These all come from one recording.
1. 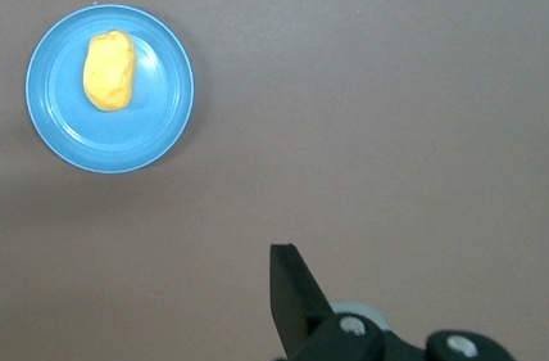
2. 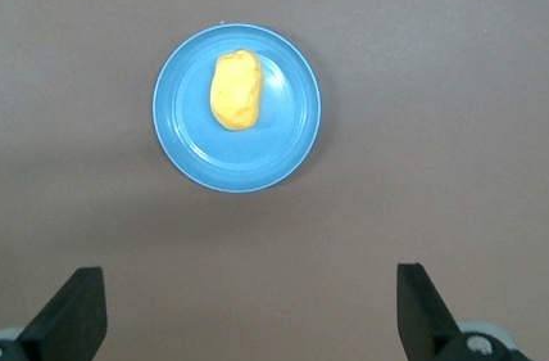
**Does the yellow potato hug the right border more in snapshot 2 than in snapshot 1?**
yes

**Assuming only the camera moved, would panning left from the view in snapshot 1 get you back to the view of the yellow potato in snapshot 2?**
yes

